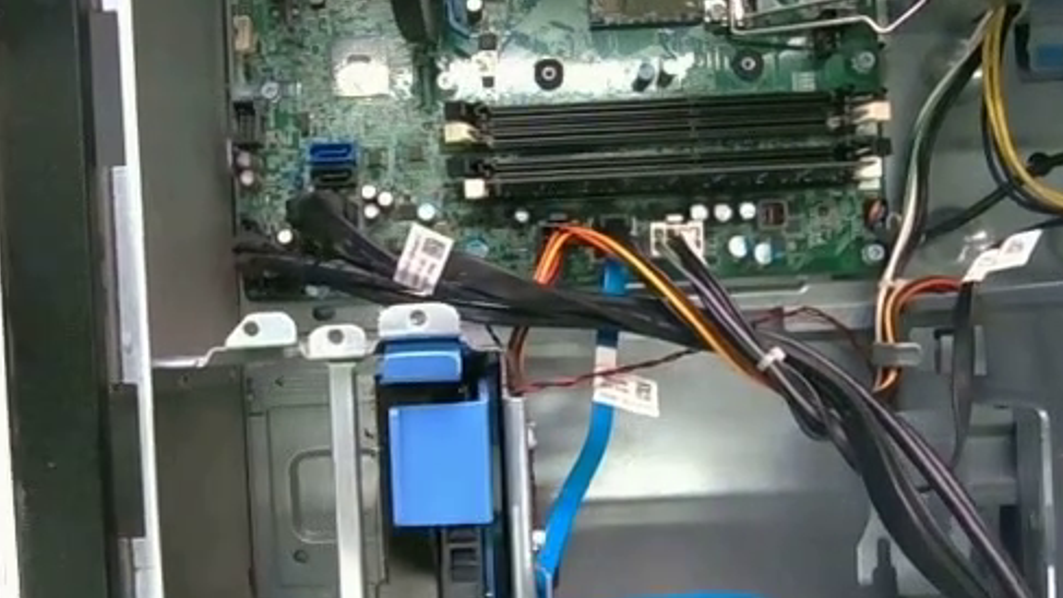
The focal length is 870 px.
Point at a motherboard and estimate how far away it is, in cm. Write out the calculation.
Location: (492, 46)
Endpoints: (232, 50), (880, 50)
Size in the image = 880 - 232 = 648 px
Physical size ≈ 24.6 cm
Depth = focal length × physical size / size in the image = 870 × 24.6 / 648 = 33.0 cm
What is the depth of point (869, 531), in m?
0.286
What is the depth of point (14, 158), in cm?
17.2
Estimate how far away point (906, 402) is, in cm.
29.7
